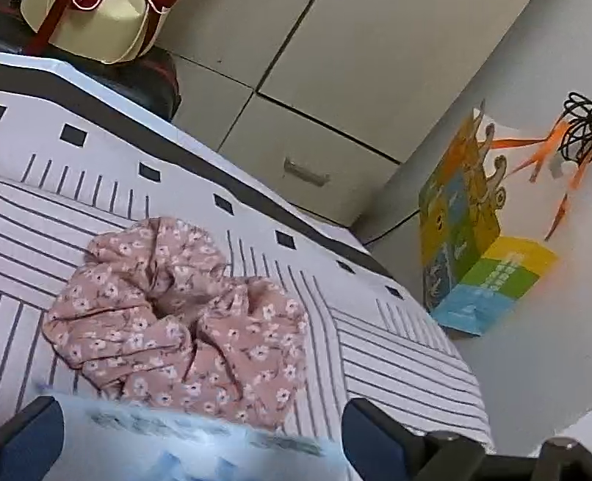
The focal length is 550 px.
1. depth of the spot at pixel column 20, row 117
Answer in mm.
296mm
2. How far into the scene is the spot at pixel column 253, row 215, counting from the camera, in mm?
383mm
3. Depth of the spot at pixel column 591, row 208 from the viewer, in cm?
67.4cm
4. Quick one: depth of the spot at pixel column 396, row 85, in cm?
99.7cm
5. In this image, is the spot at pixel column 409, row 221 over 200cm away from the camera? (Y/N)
N
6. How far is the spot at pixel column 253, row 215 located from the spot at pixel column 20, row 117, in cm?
17.0cm
